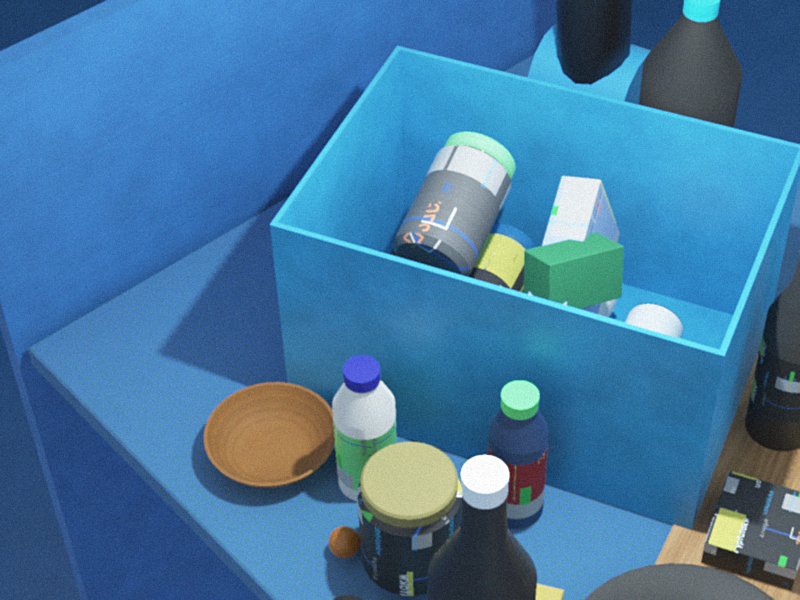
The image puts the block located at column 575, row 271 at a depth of 1.3 metres.
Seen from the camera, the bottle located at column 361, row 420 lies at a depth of 1.3 metres.
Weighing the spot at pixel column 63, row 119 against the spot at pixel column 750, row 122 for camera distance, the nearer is the spot at pixel column 63, row 119.
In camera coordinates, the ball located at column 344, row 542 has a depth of 1.3 metres.
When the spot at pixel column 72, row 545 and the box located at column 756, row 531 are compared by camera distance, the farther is the spot at pixel column 72, row 545.
